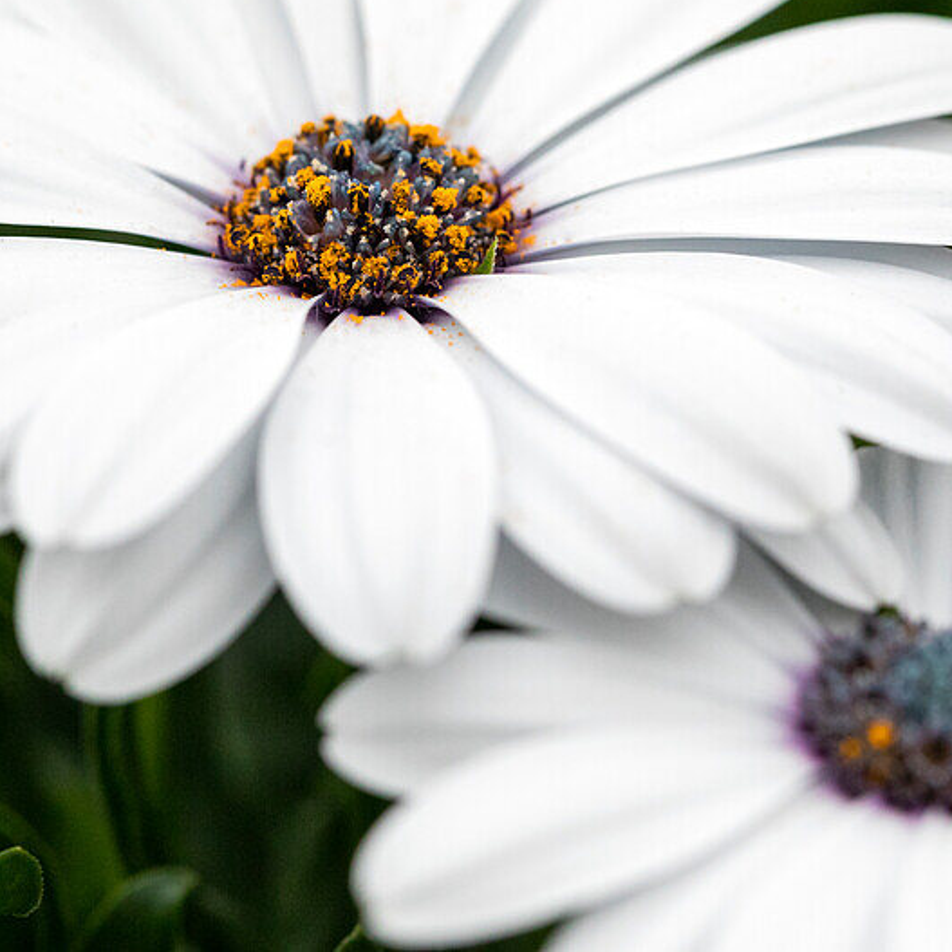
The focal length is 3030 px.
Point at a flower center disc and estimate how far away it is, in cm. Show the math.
Pixel: (367, 215)
Endpoints: (226, 221), (510, 206)
Apparent span = sqrt((510 - 226)^2 + (221 - 206)^2) = 284 px
Physical span ≈ 1.4 cm
Depth = focal length * physical span / apparent span = 3030 * 1.4 / 284 = 14.9 cm
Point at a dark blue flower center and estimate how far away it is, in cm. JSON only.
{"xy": [933, 721], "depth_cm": 12.5}
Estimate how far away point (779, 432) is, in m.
0.125
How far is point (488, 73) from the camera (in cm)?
16.6
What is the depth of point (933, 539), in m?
0.136
